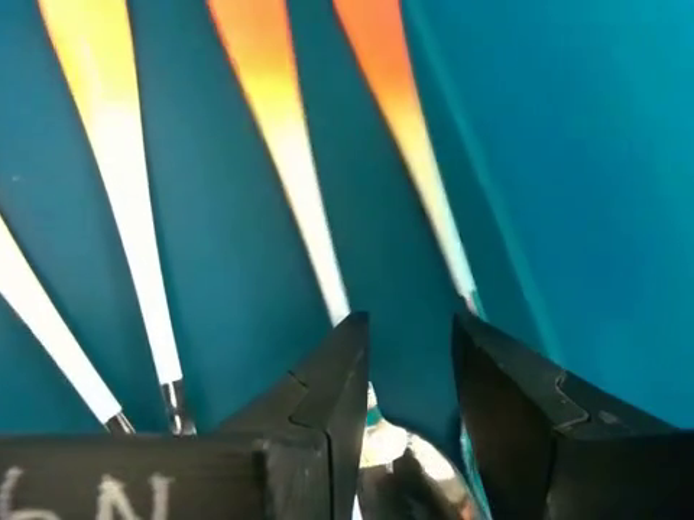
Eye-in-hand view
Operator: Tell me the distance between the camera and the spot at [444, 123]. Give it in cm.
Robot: Close to 12.2 cm.
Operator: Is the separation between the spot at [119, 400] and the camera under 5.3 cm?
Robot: No.
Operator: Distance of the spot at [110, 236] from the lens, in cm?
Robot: 10.7 cm.
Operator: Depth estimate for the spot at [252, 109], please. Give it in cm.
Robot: Maybe 11.5 cm.
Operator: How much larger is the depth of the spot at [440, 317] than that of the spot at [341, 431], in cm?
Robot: That's about 6.1 cm.
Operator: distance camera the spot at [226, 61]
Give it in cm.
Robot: 11.4 cm.
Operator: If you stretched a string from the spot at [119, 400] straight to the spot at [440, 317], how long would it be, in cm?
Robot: My estimate is 7.7 cm.
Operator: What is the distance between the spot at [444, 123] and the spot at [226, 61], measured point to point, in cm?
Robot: The distance is about 5.6 cm.
